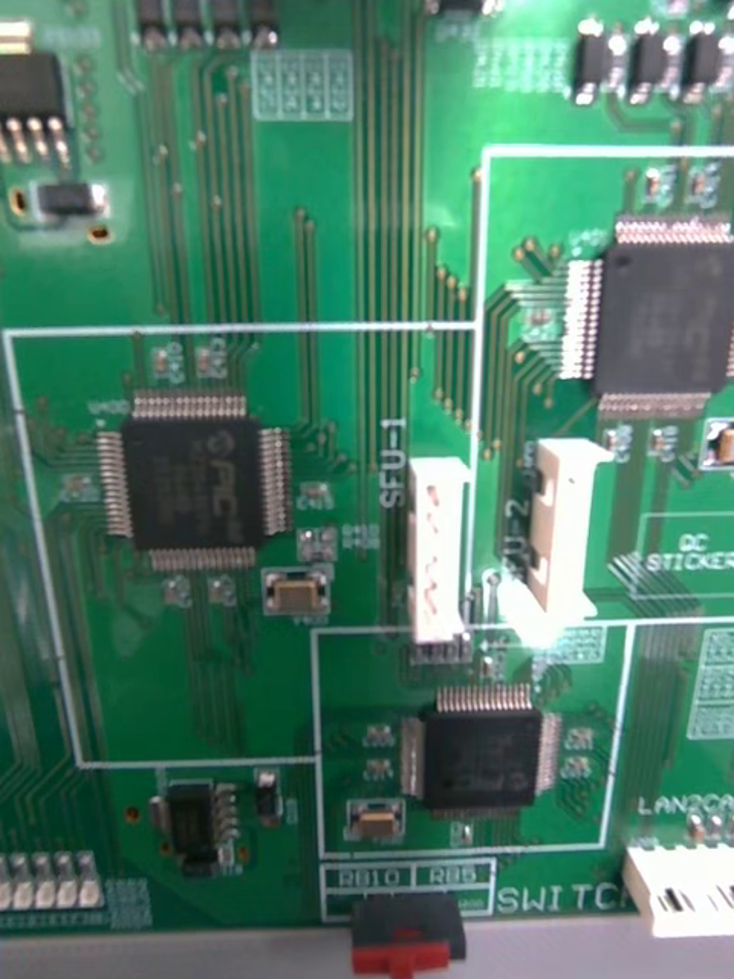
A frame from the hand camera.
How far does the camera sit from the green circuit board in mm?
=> 43 mm
